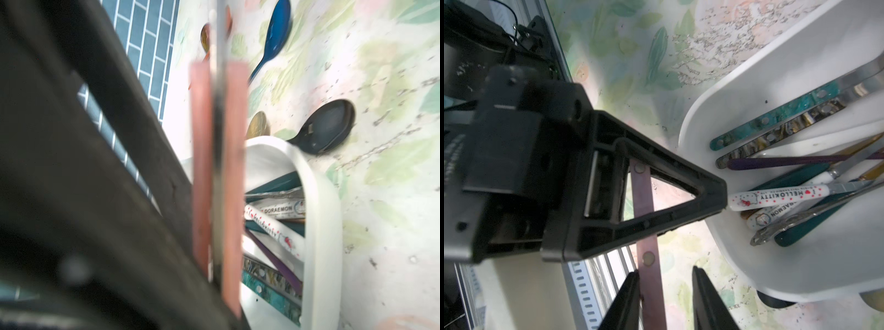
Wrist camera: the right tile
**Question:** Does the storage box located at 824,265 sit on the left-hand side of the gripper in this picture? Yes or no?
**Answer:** no

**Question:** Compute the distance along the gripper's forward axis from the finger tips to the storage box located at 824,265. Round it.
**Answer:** 4 centimetres

